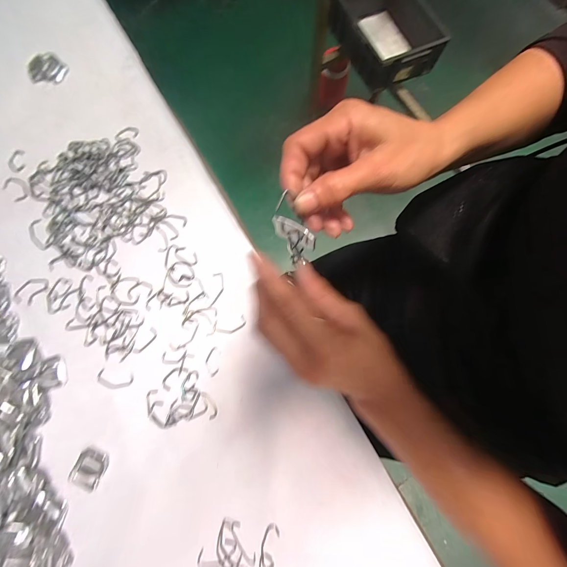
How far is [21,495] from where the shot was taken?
0.274 metres

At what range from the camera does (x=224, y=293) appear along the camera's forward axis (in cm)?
33.6

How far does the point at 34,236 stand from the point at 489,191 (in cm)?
50.4

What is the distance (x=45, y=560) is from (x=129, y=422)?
133mm

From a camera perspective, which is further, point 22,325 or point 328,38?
point 328,38

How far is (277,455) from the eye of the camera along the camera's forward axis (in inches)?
11.59

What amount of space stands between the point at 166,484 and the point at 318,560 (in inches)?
6.57

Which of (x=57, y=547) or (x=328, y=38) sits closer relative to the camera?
(x=57, y=547)

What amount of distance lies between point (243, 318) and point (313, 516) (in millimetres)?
212

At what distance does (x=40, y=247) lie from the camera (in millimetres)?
346

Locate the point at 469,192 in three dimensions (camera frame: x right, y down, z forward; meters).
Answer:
(0.175, -0.085, 0.263)

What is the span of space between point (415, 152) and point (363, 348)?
13.0 centimetres

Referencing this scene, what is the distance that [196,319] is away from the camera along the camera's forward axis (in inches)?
12.94

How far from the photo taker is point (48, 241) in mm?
348

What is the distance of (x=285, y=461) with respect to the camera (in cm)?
29.3

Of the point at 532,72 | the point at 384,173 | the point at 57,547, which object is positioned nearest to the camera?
the point at 384,173

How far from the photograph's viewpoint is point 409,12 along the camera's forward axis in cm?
101.4

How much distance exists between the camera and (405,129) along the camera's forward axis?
0.177 metres

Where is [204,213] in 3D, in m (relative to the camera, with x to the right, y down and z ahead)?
(-0.101, -0.091, 0.362)

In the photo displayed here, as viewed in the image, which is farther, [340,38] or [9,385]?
[340,38]

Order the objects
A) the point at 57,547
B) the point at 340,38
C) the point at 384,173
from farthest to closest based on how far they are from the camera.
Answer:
the point at 340,38, the point at 57,547, the point at 384,173

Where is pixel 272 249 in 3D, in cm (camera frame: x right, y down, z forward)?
(-4.3, -13.8, 115.1)

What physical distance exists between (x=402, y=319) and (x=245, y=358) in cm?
18.3
